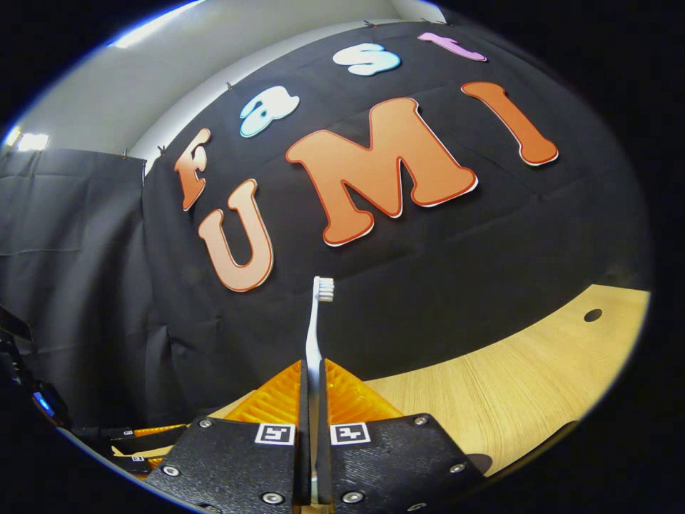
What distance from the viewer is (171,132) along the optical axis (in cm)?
90.1

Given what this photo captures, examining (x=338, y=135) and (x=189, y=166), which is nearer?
(x=338, y=135)

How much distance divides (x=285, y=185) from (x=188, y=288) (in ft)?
1.857

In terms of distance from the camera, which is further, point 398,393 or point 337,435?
point 398,393

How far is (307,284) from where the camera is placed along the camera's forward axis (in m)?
0.561

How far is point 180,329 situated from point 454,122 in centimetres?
115.0

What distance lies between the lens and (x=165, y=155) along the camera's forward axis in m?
0.873

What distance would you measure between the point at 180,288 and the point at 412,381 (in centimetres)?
84.9

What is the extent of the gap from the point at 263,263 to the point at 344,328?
298 mm

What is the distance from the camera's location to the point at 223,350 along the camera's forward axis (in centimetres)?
66.6

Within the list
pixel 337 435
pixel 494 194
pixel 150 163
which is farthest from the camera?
pixel 150 163

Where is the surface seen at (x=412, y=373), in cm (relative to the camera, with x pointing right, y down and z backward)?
(19.0, 32.9, -49.3)

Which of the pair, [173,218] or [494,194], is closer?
[494,194]

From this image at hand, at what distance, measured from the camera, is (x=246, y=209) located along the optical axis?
617mm

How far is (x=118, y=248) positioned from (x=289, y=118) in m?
0.900

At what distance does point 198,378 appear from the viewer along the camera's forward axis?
25.45 inches

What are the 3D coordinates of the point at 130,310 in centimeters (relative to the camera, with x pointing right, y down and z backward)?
(-82.1, 23.7, -58.3)

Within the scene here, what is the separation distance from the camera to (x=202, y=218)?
718 mm

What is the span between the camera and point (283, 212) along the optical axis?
1.879 ft

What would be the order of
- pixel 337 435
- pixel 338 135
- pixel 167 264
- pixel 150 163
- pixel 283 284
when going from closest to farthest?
1. pixel 337 435
2. pixel 338 135
3. pixel 283 284
4. pixel 167 264
5. pixel 150 163

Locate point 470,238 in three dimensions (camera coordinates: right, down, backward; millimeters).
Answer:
(277, -45, -436)

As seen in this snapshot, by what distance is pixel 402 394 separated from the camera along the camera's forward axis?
422 mm

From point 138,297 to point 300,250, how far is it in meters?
0.739
